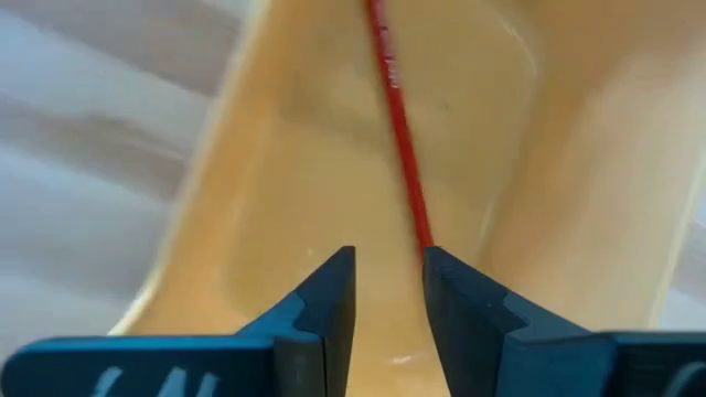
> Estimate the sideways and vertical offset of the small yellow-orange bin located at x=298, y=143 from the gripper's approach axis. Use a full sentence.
The sideways and vertical offset from the gripper's axis to the small yellow-orange bin located at x=298, y=143 is 3.8 centimetres left and 2.3 centimetres up.
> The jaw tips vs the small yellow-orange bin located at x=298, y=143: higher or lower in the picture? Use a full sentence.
The jaw tips are lower in the picture.
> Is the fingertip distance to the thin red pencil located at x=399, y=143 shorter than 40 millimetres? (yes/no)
No
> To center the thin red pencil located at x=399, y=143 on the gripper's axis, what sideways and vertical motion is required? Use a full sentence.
Aligning the claw with the thin red pencil located at x=399, y=143 in the gripper's own frame takes 0.8 centimetres right and 2.1 centimetres up.
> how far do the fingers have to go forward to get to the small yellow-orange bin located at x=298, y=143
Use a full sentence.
Along where the gripper points, the separation between its tips and the small yellow-orange bin located at x=298, y=143 is 6.1 centimetres.
